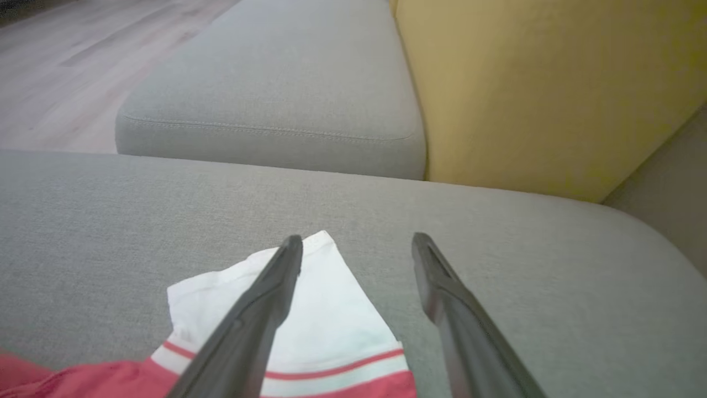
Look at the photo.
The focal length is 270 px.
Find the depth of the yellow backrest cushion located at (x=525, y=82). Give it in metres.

That's 0.334 m.

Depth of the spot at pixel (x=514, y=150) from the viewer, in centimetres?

I'd say 40.0 cm.

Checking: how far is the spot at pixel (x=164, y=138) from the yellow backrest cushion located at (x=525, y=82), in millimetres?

Close to 536 mm.

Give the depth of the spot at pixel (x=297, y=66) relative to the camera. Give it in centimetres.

I'd say 51.4 cm.

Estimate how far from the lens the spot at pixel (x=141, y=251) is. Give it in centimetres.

Estimated at 22.0 cm.

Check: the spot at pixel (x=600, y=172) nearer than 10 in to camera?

no

